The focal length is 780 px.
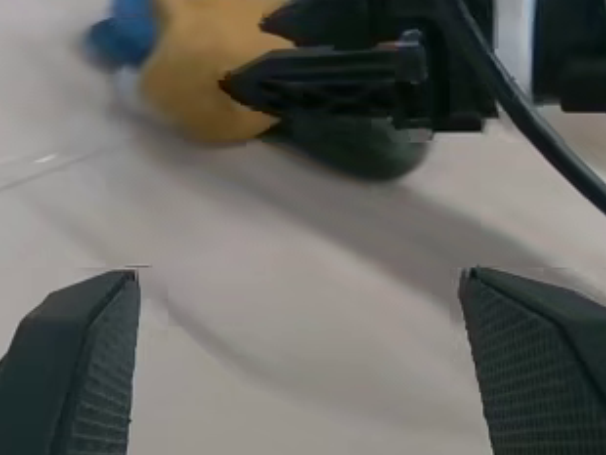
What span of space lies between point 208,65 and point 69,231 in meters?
0.102

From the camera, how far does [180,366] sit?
21.4 cm

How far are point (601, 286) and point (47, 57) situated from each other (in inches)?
10.33

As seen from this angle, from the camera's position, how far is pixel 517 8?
0.247 meters

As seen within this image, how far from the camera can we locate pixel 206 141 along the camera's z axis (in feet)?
1.076

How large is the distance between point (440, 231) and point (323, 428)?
0.420ft

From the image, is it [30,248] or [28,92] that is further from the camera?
[28,92]

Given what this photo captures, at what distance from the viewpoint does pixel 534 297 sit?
8.7cm

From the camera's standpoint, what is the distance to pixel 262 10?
1.190ft

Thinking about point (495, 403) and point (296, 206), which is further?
point (296, 206)

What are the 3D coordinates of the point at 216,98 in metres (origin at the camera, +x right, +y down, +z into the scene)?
(-0.036, -0.053, 0.317)

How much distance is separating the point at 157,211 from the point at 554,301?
20.6 cm

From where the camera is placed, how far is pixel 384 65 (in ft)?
0.882

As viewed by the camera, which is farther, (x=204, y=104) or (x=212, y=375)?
(x=204, y=104)

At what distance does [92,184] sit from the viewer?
28.0cm

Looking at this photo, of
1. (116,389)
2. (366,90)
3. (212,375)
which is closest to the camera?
(116,389)

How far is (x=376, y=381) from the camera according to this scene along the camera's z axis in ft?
0.750

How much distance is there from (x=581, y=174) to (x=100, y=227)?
152 millimetres

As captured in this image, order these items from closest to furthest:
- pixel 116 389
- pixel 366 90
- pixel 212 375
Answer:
pixel 116 389 → pixel 212 375 → pixel 366 90

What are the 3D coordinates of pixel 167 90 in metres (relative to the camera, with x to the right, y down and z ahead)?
(-0.056, -0.056, 0.315)

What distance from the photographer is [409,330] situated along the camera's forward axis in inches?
10.00

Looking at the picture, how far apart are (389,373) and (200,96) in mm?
144

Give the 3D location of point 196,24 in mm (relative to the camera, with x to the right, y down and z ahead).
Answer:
(-47, -88, 335)
